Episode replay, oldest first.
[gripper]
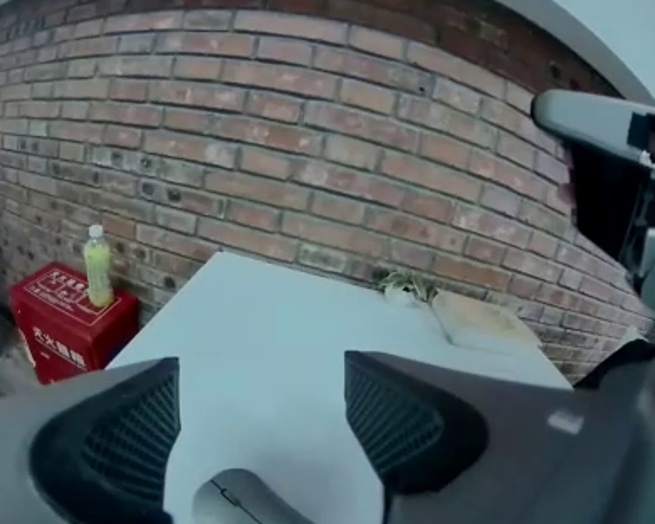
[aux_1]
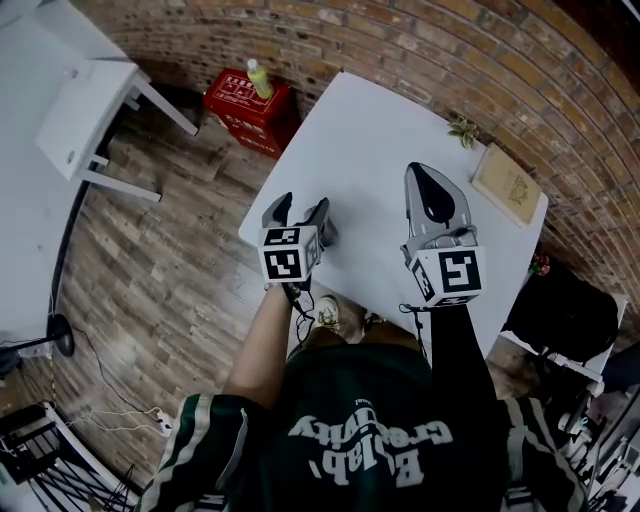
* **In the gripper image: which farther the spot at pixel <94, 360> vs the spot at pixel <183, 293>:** The spot at pixel <94, 360>.
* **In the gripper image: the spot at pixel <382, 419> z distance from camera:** 2.9 in.
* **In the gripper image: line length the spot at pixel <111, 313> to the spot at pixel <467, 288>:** 34.8 in.
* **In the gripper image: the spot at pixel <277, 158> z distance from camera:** 18.9 in.
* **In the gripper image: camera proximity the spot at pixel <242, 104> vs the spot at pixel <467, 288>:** The spot at pixel <242, 104>.
